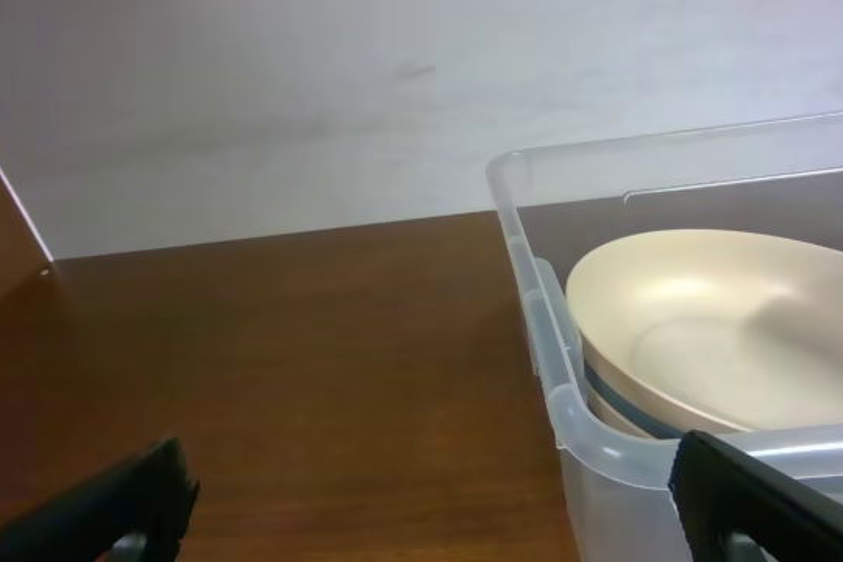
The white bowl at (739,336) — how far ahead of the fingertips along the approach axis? About 205 mm.
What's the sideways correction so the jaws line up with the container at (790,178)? Roughly 255 mm to the right.
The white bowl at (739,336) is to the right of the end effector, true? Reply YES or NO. YES
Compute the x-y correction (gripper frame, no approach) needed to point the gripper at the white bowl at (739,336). It's 194 mm to the right and 102 mm down.
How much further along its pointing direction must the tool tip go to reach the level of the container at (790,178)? Roughly 289 mm ahead of the tips.
